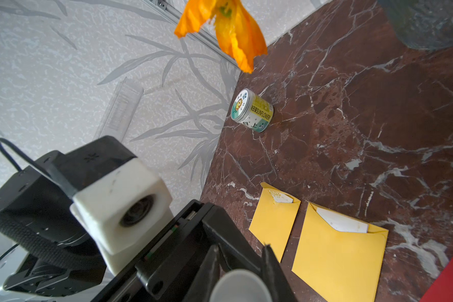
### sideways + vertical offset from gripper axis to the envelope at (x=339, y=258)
right by 5.3 inches, down by 5.3 inches

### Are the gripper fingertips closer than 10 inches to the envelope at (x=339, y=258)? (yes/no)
yes

